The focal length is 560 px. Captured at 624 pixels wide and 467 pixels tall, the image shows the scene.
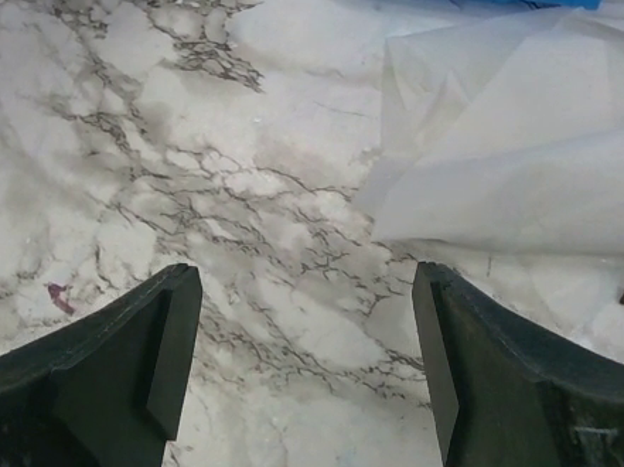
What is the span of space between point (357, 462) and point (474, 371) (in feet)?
0.63

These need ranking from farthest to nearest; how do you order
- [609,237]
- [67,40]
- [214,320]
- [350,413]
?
1. [67,40]
2. [214,320]
3. [350,413]
4. [609,237]

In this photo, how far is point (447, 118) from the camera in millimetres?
269

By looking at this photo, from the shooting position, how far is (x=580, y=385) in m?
0.07

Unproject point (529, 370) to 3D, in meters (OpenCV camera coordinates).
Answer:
(0.030, 0.019, 0.077)

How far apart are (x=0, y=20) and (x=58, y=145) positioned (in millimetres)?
118

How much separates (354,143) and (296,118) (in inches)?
1.48

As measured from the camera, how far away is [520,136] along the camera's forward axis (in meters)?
0.25

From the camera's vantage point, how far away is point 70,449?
80mm

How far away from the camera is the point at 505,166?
22.3 cm

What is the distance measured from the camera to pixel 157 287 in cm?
12.3

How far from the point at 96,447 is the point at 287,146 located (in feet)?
0.77

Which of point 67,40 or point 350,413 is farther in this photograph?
point 67,40

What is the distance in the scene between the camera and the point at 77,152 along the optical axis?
1.145 ft

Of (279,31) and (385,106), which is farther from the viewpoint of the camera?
(279,31)

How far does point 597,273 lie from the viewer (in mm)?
251

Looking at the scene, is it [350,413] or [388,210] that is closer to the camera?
[388,210]

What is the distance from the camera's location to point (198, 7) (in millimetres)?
342

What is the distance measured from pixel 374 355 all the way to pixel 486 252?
74 mm

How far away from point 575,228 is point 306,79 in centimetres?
16.5

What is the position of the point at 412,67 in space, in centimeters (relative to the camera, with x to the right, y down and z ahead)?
(5.2, -8.6, 28.1)

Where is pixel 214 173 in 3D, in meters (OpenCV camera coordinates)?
(-0.056, -0.035, 0.318)

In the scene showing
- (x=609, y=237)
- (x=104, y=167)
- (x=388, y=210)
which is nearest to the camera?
(x=609, y=237)
